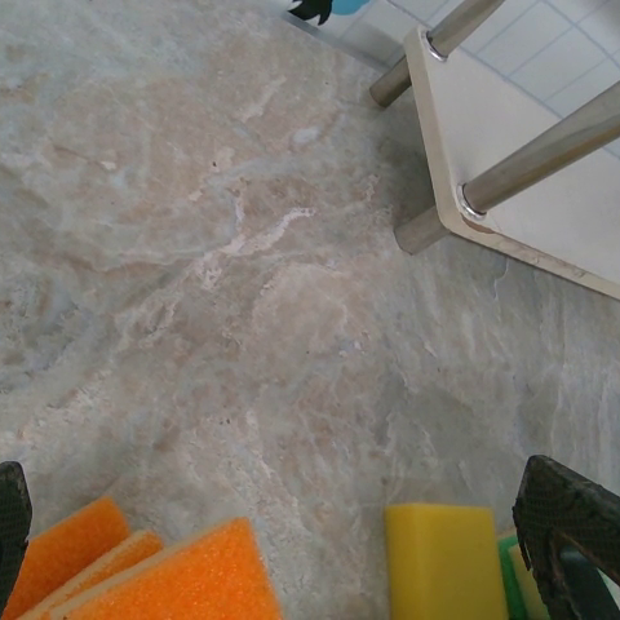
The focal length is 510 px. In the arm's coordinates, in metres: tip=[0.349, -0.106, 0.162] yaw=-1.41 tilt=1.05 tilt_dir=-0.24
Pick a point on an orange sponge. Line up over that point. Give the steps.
Orange sponge: pixel (163, 580)
Spot straight below the gripper: (82, 522)
Error right in the picture ≈ 0.018 m
Error up in the picture ≈ -0.020 m
Picture right, in the arm's axes = (cos(yaw), sin(yaw)) = (cos(-1.41), sin(-1.41)) = (0.160, -0.987)
Picture up, in the arm's axes = (-sin(yaw), cos(yaw)) = (0.987, 0.160)
Move = error right × picture right + error up × picture up = 0.018 × (0.160, -0.987) + (-0.020) × (0.987, 0.160) = (-0.017, -0.021) m
Target = tip + move = (0.349, -0.106) + (-0.017, -0.021) = (0.332, -0.127) m
Distance to move = √((-0.017)² + (-0.021)²) = 0.027 m
Already lined up (within 0.02 m)? 0.027 ≥ 0.02, so no
